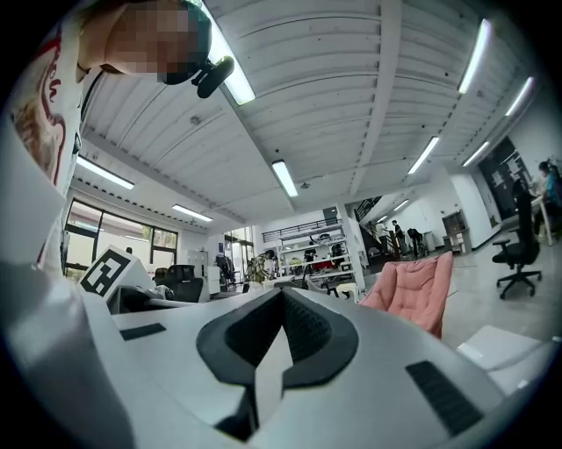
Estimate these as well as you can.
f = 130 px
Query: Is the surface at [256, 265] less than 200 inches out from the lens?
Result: yes
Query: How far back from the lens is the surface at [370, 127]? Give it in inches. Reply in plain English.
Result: The surface at [370, 127] lies at roughly 67.3 inches from the camera.
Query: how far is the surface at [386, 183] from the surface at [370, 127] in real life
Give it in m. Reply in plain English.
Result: The vector from the surface at [370, 127] to the surface at [386, 183] has a length of 2.581 metres.
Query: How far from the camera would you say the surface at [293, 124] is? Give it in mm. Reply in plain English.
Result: The surface at [293, 124] is at a depth of 1725 millimetres.
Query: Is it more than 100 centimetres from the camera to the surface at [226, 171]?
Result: yes
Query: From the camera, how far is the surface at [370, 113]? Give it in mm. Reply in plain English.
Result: In this image, the depth of the surface at [370, 113] is roughly 1492 millimetres.
